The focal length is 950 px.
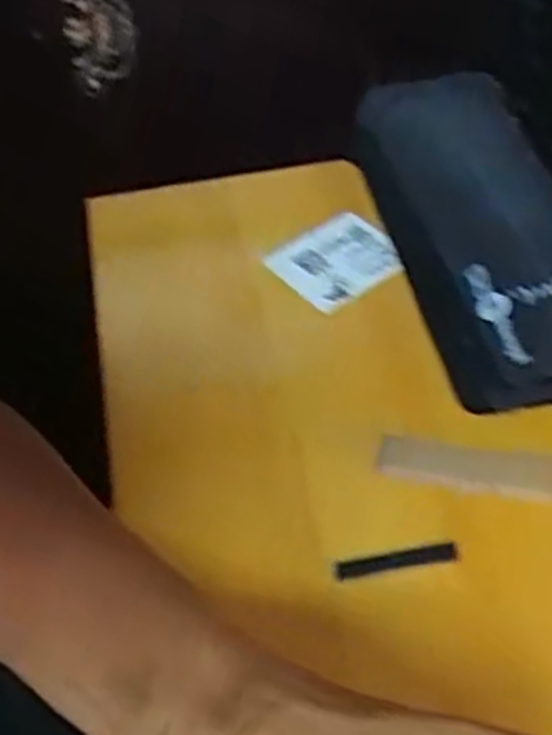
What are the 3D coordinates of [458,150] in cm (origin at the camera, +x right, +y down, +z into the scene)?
(9.3, -11.1, 47.6)

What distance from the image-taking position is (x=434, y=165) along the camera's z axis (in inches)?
18.41

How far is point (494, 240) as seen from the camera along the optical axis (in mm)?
433

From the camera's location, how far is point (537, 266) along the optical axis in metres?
0.42

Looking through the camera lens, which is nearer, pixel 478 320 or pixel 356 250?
pixel 478 320

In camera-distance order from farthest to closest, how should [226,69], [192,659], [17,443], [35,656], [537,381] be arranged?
1. [226,69]
2. [537,381]
3. [17,443]
4. [35,656]
5. [192,659]

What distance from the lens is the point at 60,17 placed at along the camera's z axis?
564mm

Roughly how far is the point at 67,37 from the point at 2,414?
12.78 inches

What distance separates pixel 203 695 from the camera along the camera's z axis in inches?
8.53

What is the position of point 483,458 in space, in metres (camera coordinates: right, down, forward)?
(0.084, 0.036, 0.386)

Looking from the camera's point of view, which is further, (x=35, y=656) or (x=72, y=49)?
(x=72, y=49)

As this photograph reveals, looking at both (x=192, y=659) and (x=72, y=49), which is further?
(x=72, y=49)

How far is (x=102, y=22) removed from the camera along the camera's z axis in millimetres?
569

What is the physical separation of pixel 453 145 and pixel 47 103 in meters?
0.28

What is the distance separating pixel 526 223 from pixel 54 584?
0.28m

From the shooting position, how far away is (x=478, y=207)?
449mm

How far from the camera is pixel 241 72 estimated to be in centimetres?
64.0

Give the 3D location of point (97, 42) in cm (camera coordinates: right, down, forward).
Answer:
(-11.1, -20.2, 58.1)

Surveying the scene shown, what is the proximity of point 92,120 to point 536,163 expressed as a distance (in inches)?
11.58

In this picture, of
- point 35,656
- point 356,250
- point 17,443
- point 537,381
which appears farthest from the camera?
point 356,250

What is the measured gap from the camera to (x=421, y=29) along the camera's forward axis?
2.238 feet

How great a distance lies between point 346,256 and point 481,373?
0.11 meters

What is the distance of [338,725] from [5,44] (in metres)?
0.50
